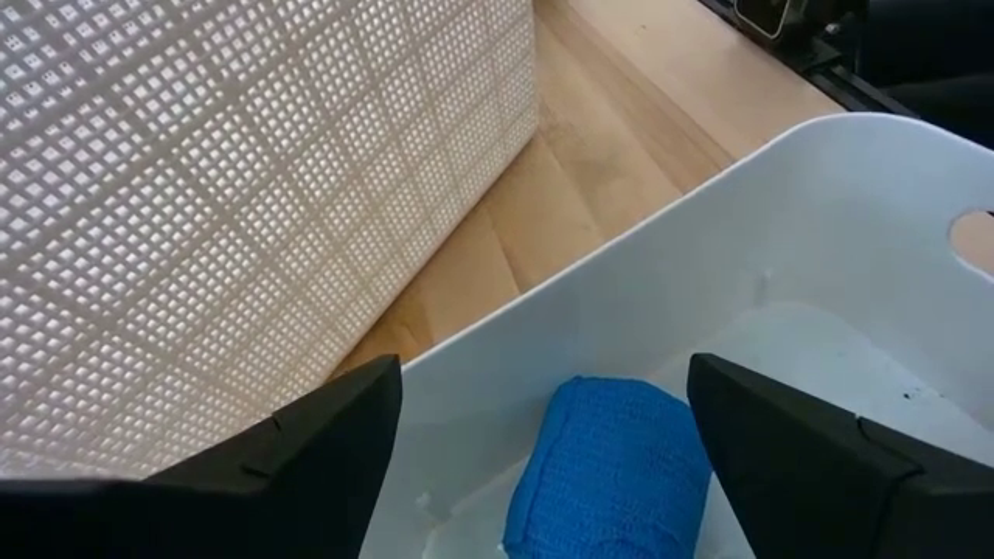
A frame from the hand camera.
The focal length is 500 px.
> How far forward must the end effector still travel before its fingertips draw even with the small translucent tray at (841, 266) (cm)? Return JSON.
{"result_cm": 7.0}
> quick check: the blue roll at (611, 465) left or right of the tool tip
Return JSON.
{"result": "right"}
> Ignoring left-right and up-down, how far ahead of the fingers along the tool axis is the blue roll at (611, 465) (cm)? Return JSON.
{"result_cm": 1.2}
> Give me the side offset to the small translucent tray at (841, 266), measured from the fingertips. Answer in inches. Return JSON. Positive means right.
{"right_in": 4.3}
